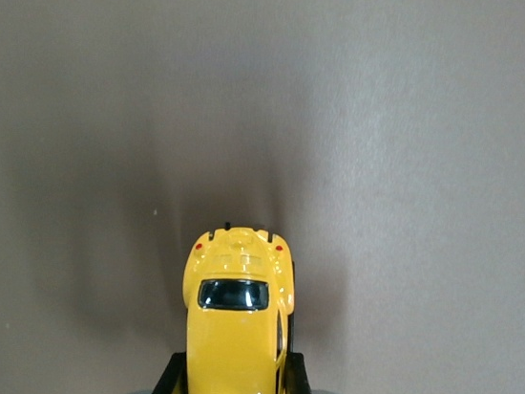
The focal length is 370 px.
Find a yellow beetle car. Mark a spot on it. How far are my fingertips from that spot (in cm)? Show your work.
Where the fingertips would meet: at (236, 372), depth ≈ 16.4 cm
Yellow beetle car: at (239, 293), depth ≈ 13.7 cm
Ahead = object depth - fingertip depth = 13.7 - 16.4 = -2.7 cm
Right of the fingertips ≈ 0.3 cm
Down from the fingertips ≈ -4.0 cm
Straight-line distance = √(ahead² + right² + down²) = √((-2.7)² + 0.3² + (-4.0)²) = 4.8 cm
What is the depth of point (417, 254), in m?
0.159
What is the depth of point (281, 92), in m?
0.148
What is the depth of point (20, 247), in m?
0.167
